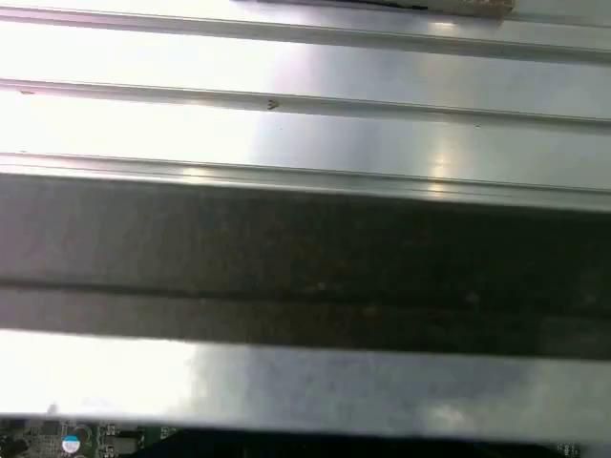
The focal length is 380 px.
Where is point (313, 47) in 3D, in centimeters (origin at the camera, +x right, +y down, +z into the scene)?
(0.6, -10.3, 21.0)

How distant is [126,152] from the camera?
0.668 feet

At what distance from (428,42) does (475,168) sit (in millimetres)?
76

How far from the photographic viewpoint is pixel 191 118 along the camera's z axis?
207 mm

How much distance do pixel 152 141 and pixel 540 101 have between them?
0.714ft

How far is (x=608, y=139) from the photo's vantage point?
0.693 ft

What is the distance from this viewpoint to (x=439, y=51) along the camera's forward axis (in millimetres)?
213

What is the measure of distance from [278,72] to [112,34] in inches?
3.68

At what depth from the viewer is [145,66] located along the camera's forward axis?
206 mm

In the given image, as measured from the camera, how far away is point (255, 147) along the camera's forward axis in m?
0.21

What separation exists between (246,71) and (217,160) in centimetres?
5.3

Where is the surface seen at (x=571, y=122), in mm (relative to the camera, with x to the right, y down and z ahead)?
(152, -63, 212)

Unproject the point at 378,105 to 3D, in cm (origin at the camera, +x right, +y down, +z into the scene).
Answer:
(4.2, -7.1, 21.0)

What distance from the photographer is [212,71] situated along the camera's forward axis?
0.21 m

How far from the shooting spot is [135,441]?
0.547 feet

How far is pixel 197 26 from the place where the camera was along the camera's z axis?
8.19 inches

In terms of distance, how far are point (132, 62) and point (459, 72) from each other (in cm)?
18.2

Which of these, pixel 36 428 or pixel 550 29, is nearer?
pixel 36 428

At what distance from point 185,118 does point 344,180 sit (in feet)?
0.31

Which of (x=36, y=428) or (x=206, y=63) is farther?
(x=206, y=63)
